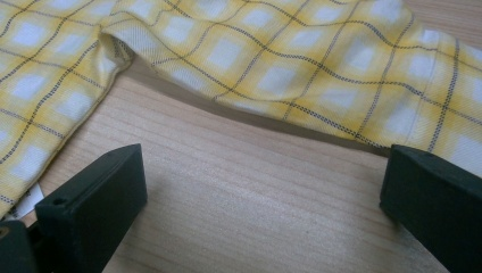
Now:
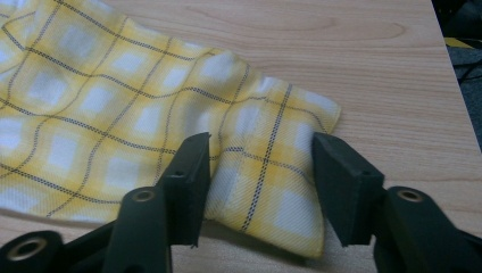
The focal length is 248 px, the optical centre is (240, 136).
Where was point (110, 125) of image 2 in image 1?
[269, 41]
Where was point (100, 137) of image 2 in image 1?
[261, 48]
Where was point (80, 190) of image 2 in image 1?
[234, 87]
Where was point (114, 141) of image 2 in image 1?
[272, 54]
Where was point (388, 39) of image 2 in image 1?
out of view
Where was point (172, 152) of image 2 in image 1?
[329, 75]
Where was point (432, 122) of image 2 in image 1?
out of view
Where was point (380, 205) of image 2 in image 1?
on the gripper
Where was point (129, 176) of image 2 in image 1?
[285, 86]
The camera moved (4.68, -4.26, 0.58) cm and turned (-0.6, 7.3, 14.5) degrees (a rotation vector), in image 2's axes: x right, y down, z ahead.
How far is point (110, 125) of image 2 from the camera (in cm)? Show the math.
Same point in image 1: (269, 41)
Lens distortion: small
Corrected for the turn = (269, 41) rotated by (0.6, -7.3, -14.5) degrees = (213, 38)
Parallax in x = 213 - 110 = 103 px
Pixels from centre = 213 - 240 = -27 px
Depth = (focal length * move right - pixels from centre * move ahead) / parallax = (248 * 4.68 - (-27) * 0.58) / 103 = (1160.64 - (-15.66)) / 103 = 1176.3 / 103 = 11.4 cm
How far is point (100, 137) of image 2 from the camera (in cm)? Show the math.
Same point in image 1: (261, 48)
Lens distortion: small
Corrected for the turn = (261, 48) rotated by (0.6, -7.3, -14.5) degrees = (207, 46)
Parallax in x = 207 - 100 = 107 px
Pixels from centre = 207 - 240 = -33 px
Depth = (focal length * move right - pixels from centre * move ahead) / parallax = (248 * 4.68 - (-33) * 0.58) / 107 = (1160.64 - (-19.14)) / 107 = 1179.78 / 107 = 11.0 cm
